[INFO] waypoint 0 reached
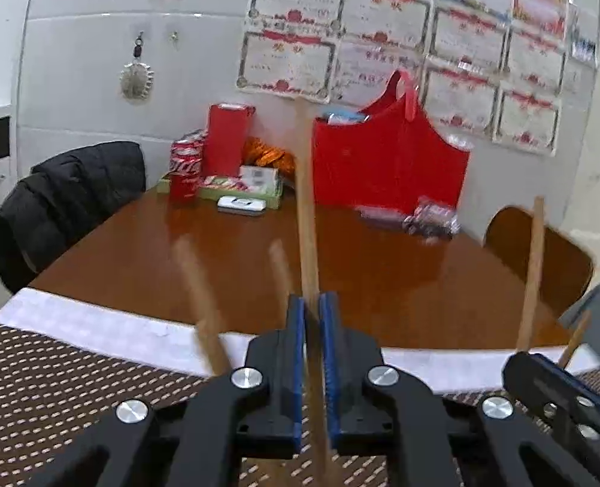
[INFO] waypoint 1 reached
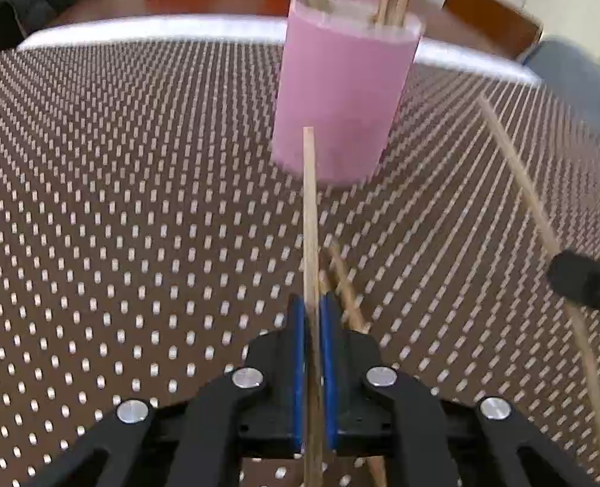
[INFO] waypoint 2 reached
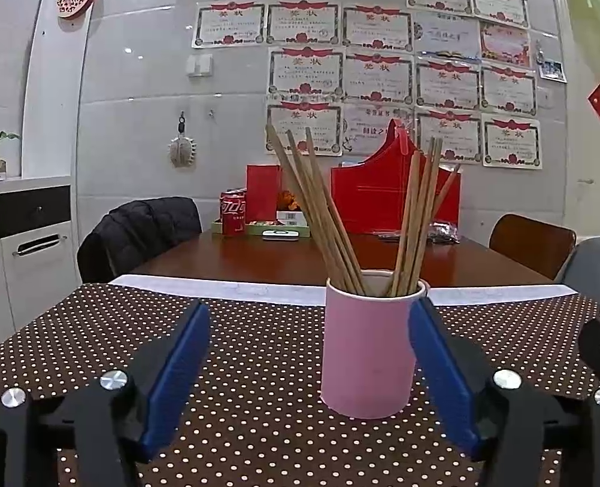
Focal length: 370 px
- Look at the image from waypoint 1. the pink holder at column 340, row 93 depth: 180 mm
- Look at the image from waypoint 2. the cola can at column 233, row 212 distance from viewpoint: 951 mm
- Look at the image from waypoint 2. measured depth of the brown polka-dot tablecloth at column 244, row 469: 202 mm
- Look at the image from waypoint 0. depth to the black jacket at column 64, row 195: 547 mm
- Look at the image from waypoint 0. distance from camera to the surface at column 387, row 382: 80 mm
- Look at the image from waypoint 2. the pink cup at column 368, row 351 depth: 247 mm
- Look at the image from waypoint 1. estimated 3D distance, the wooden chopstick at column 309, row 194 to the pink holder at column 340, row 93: 71 mm
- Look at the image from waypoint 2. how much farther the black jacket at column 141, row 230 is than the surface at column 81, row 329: 430 mm
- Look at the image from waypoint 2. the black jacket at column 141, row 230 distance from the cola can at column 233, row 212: 256 mm
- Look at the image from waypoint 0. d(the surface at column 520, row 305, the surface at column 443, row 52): 706 mm
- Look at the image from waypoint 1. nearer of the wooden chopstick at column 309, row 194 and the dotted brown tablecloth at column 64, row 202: the wooden chopstick
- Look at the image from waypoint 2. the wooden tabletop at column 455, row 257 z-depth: 766 mm
